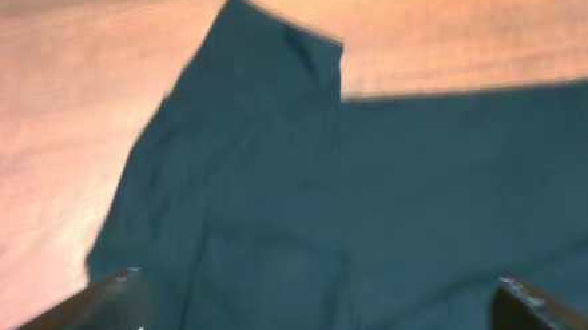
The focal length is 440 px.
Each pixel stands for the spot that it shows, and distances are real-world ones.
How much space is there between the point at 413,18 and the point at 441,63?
74mm

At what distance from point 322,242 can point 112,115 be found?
9.92 inches

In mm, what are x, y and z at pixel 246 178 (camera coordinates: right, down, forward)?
(-48, 13, 455)

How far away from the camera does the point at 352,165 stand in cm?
47.7

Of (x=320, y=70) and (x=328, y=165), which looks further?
(x=320, y=70)

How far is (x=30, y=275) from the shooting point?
0.400 metres

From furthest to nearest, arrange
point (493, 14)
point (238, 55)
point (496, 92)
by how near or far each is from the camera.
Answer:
point (493, 14), point (496, 92), point (238, 55)

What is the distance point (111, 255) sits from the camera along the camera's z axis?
0.414 meters

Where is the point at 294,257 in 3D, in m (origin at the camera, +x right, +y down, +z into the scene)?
(0.002, 0.090, 0.435)

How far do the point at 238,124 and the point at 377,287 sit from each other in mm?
221

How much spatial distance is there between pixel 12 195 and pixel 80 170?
61 mm

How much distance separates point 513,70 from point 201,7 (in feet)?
1.355

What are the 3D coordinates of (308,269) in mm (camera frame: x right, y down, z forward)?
(15, 102, 433)

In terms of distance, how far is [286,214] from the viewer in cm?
44.9

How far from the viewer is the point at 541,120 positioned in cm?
53.5

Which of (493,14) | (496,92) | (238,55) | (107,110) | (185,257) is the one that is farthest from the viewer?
(493,14)

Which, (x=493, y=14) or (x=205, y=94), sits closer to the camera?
(x=205, y=94)

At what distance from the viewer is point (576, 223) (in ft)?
1.620

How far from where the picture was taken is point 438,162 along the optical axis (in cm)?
49.3

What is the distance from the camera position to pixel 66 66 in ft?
1.532

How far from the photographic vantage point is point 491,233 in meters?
0.473

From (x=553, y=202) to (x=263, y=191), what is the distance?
0.343m
